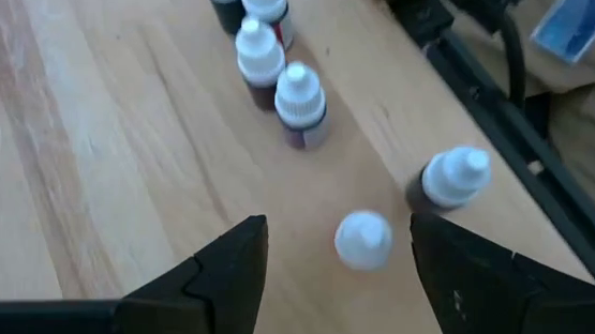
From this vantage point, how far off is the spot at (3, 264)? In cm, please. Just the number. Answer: 14.2
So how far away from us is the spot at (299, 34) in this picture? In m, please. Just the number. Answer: 0.164
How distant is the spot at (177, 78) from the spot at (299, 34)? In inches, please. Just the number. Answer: 2.4
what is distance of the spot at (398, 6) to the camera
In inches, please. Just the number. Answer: 6.3
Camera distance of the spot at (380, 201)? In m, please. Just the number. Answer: 0.140
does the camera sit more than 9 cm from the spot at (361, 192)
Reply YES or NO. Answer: YES
